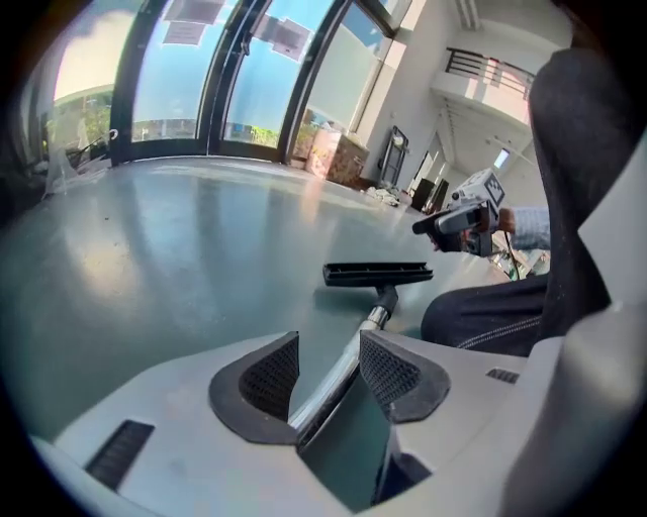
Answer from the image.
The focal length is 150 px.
Input: Any idea how wide the nozzle is? Roughly is fine.
Output: Approx. 0.05 m.
